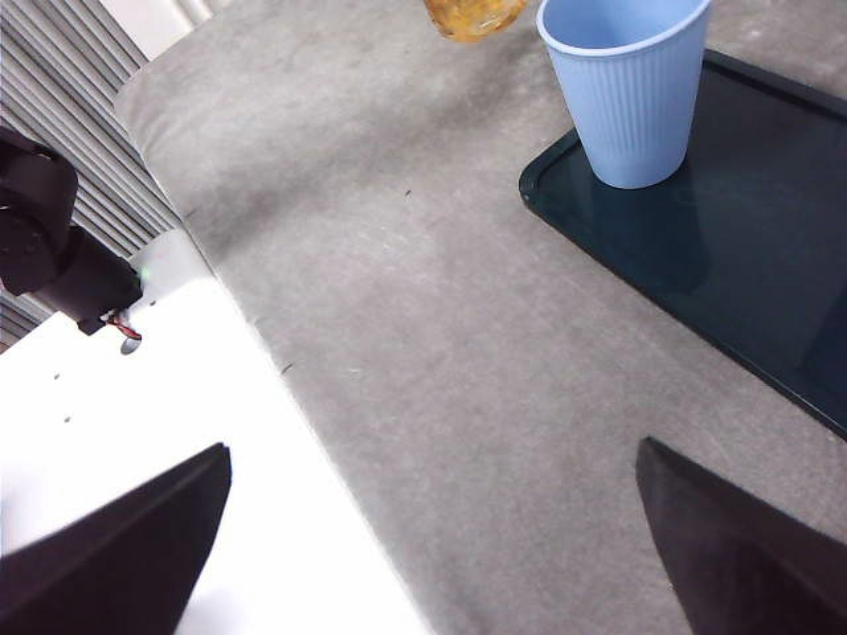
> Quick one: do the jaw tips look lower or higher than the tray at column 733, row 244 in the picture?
lower
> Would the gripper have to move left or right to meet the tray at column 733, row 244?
right
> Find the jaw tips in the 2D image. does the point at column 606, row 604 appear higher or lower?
lower
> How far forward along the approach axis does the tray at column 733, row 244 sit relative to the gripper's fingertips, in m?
0.209
